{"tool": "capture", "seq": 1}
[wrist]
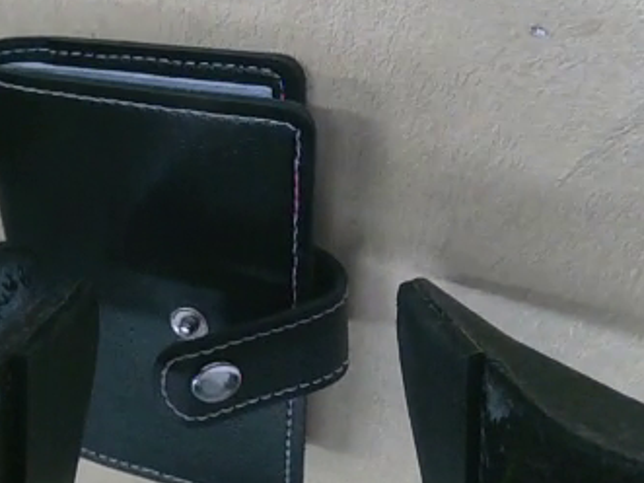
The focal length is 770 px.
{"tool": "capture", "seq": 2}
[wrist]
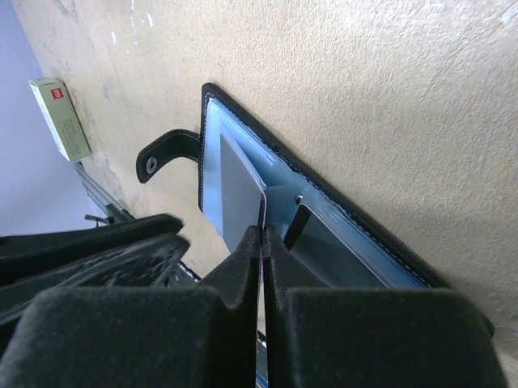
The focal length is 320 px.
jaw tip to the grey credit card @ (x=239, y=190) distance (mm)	25
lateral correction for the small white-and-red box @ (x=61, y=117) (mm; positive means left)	+287
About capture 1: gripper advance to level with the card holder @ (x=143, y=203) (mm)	17
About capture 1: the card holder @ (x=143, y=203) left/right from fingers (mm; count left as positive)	+21
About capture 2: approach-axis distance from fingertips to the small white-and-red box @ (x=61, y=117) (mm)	288
